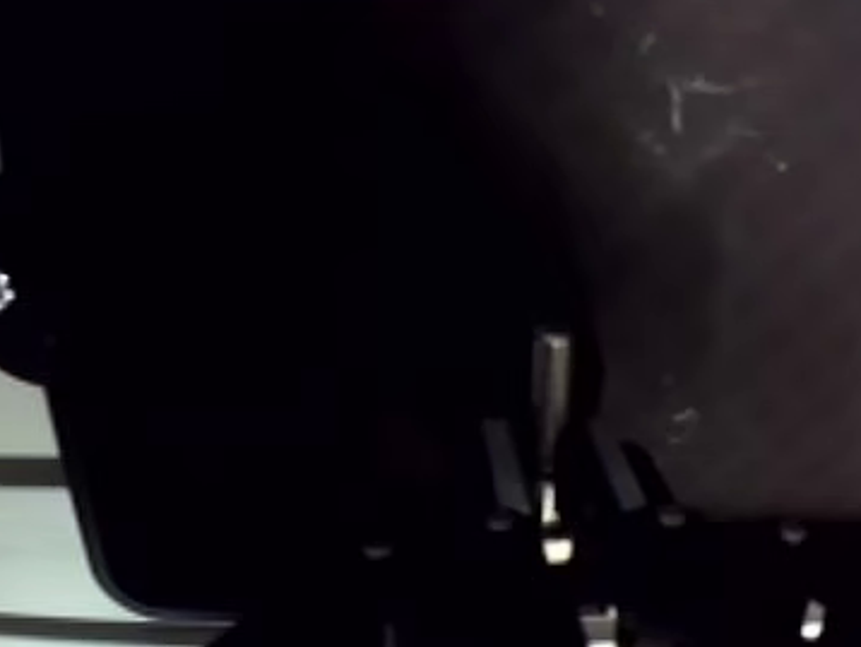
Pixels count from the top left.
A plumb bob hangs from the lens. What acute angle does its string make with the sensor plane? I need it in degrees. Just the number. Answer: 64
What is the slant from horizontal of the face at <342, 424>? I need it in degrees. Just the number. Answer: 4
